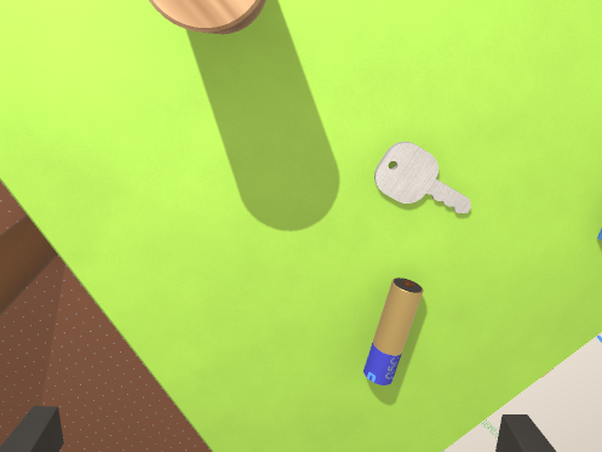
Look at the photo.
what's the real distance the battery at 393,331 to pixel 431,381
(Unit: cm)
About 4.8 cm, straight-line.
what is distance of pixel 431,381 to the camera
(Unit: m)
0.257 m, roughly.
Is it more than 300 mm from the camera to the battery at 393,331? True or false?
False
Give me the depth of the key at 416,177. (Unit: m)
Around 0.214 m.
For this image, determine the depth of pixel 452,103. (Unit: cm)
It's roughly 20.7 cm from the lens.
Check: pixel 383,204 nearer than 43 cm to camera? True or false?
True
